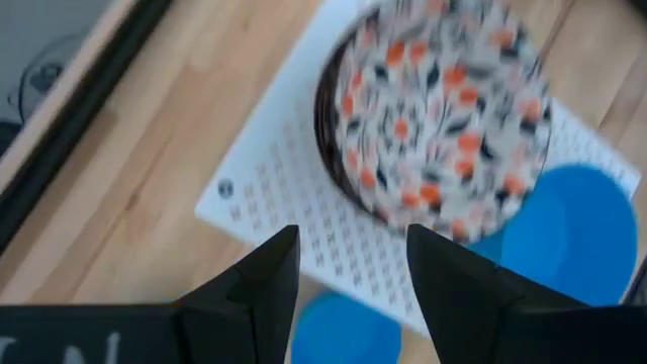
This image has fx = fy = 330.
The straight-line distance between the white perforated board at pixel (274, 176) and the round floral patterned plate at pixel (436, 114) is 0.106 metres.
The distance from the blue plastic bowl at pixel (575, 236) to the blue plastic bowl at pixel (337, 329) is 0.250 metres.
